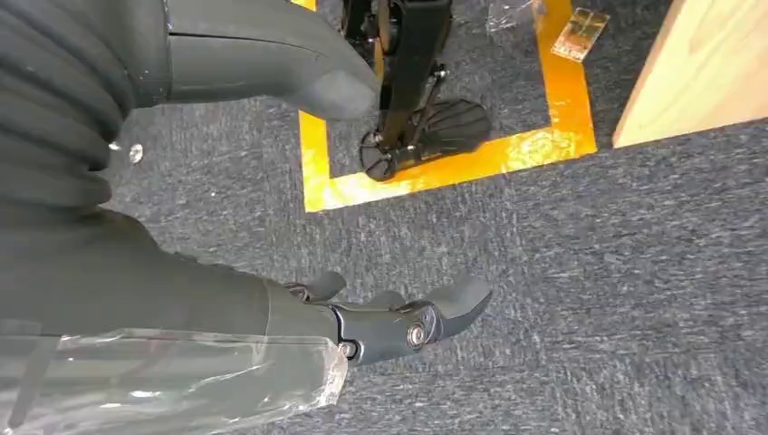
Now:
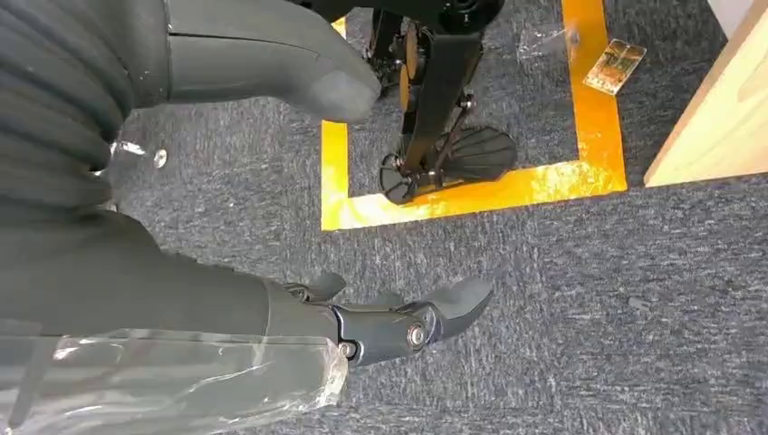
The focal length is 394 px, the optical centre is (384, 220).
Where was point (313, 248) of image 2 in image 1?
[298, 231]
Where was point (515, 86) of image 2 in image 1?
[486, 59]
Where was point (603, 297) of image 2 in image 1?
[580, 255]
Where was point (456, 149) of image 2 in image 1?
[432, 123]
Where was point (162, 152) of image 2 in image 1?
[138, 147]
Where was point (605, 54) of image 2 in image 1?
[570, 23]
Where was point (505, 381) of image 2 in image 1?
[492, 342]
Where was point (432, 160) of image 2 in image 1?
[410, 135]
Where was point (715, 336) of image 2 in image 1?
[682, 282]
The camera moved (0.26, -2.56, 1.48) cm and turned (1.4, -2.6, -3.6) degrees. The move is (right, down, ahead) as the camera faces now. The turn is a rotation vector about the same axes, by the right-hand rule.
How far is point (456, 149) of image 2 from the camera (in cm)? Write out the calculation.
In image 1: (432, 123)
Lens distortion: small
Without the rotation = (432, 123) rotated by (-1.4, 2.6, 3.6) degrees = (456, 136)
Disparity in y = 136 - 149 = -13 px
Pixels from centre = 136 - 220 = -84 px
Depth = (focal length × move down - pixels from centre × move ahead) / disparity = (394 × (-2.56) - (-84) × 1.48) / (-13) = (-1008.64 - (-124.32)) / (-13) = -884.32 / (-13) = 68.0 cm
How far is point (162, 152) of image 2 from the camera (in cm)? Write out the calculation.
In image 1: (138, 147)
Lens distortion: small
Without the rotation = (138, 147) rotated by (-1.4, 2.6, 3.6) degrees = (168, 144)
Disparity in y = 144 - 152 = -8 px, too small to triangulate
Depth by eye ≈ 103.2 cm
